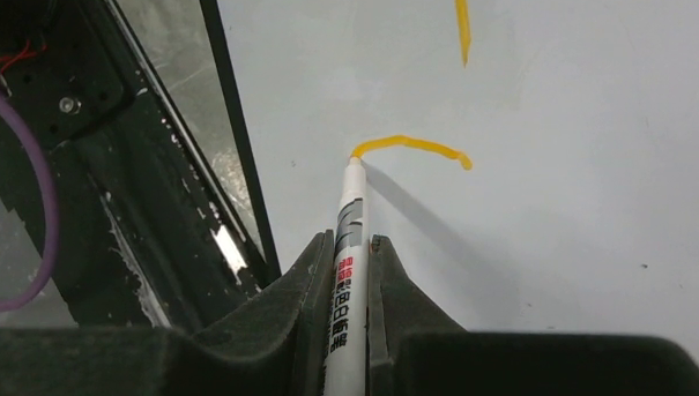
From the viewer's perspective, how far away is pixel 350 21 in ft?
0.508

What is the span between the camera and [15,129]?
27.2 centimetres

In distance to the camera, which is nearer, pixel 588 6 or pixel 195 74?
pixel 588 6

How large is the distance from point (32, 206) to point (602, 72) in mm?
346

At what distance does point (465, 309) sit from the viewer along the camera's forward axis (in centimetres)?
22.9

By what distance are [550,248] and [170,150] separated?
24.0 cm

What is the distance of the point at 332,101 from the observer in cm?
17.4

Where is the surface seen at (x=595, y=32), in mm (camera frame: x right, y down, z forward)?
(74, -50, 146)

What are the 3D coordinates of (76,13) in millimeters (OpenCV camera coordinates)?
(-180, -122, 333)

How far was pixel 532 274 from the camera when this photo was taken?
21.1 centimetres

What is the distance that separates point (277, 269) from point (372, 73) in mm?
105

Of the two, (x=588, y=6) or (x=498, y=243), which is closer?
(x=588, y=6)

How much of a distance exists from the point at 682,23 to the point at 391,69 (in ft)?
0.287

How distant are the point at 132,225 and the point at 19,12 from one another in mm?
147

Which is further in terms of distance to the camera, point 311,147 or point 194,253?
point 194,253

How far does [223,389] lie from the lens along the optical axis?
4.7cm

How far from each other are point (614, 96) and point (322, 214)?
0.378 ft

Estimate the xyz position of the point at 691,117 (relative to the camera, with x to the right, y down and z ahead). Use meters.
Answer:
(0.113, -0.027, 0.158)

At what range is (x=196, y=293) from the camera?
12.59 inches

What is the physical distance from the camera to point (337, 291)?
120 mm

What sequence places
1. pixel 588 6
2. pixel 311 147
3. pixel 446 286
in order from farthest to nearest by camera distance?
pixel 446 286, pixel 311 147, pixel 588 6

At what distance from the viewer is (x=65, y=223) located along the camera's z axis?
333 mm

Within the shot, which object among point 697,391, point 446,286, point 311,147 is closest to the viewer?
point 697,391
